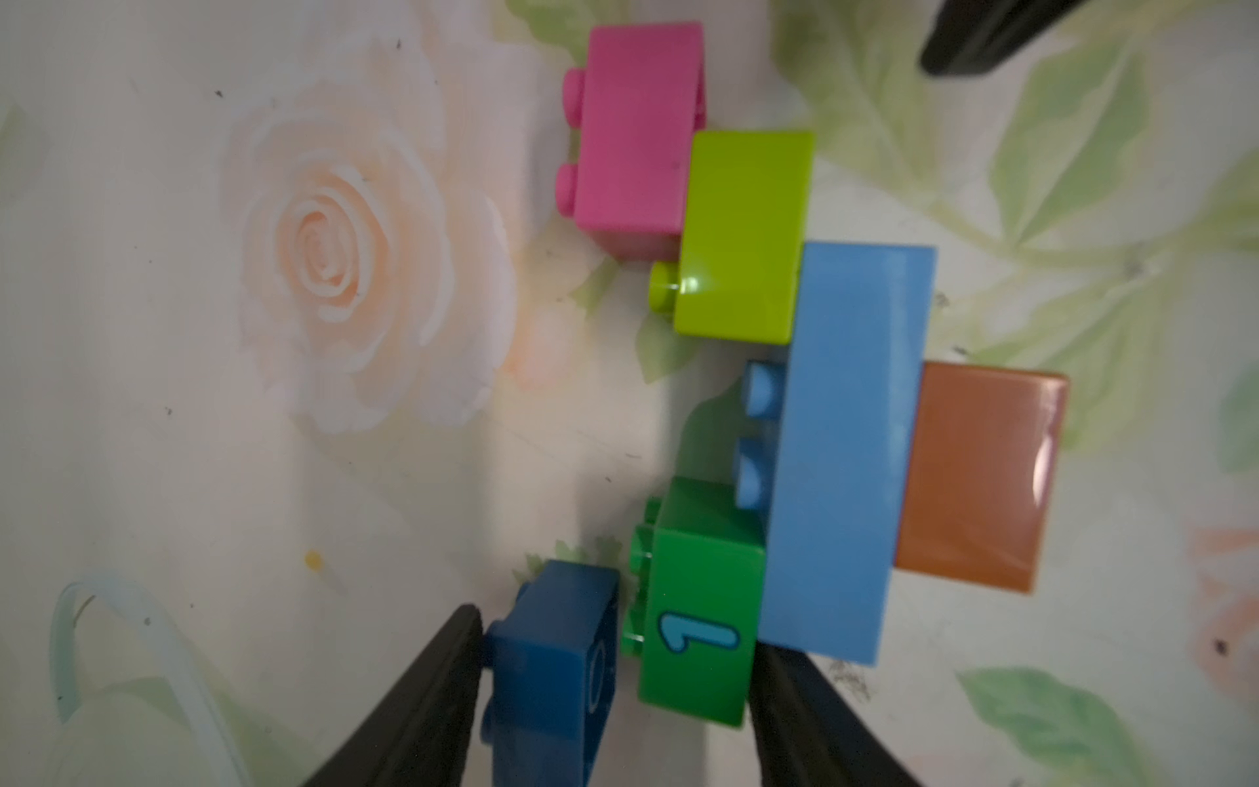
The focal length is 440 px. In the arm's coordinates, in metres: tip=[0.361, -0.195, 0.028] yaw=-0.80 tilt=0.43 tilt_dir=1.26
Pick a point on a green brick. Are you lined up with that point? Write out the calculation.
Green brick: at (692, 616)
Where the gripper would land: (617, 630)
Error right in the image: about 0.017 m
Error up in the image: about 0.012 m
Image right, in the arm's axes = (cos(yaw), sin(yaw)) = (cos(-0.80), sin(-0.80)) = (0.697, -0.717)
Image up, in the arm's axes = (-sin(yaw), cos(yaw)) = (0.717, 0.697)
Move = error right * image right + error up * image up = 0.017 * (0.697, -0.717) + 0.012 * (0.717, 0.697) = (0.020, -0.004) m
Target = tip + move = (0.361, -0.195) + (0.020, -0.004) = (0.381, -0.199) m
Distance to move = sqrt(0.020^2 + (-0.004)^2) = 0.02040 m
Lined up (within 0.02 m)? 0.02040 >= 0.02, so no
